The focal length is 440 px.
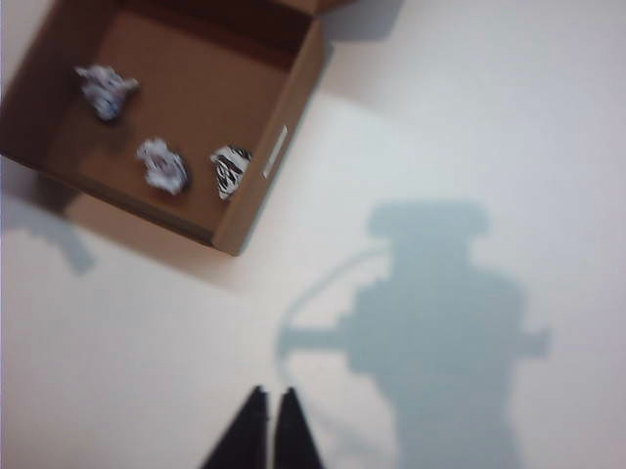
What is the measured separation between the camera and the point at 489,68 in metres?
0.38

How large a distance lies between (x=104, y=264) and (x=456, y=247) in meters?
0.30

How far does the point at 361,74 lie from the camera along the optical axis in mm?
387

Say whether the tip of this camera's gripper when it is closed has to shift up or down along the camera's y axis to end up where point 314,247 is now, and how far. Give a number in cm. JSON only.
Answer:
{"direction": "up", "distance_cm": 2.5}

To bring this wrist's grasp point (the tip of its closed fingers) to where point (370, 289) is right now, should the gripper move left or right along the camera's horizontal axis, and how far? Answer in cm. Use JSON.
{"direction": "right", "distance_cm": 5.1}

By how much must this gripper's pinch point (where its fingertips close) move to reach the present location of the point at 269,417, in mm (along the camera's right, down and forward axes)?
(-30, 109, 257)

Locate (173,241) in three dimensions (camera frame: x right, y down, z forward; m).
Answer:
(-0.124, 0.007, 0.381)

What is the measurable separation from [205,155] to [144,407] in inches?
8.46

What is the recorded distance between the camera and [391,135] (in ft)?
1.24

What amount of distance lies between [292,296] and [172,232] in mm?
118

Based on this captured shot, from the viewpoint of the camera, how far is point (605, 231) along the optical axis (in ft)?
1.16

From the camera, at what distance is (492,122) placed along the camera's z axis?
0.37m

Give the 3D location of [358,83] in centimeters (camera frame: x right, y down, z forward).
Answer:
(3.5, -13.0, 38.6)

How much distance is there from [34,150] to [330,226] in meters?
0.26

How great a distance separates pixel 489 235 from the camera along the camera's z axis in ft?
1.18

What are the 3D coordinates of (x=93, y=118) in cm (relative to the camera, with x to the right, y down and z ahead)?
(-20.1, -10.2, 39.9)

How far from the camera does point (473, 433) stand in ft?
1.11

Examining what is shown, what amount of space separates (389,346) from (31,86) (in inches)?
13.86

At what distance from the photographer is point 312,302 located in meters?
0.36

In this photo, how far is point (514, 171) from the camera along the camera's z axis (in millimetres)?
365

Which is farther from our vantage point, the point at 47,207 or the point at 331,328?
the point at 47,207

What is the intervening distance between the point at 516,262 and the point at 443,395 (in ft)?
0.39

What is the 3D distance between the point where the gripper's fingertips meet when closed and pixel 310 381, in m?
0.27

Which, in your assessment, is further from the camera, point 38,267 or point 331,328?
point 38,267
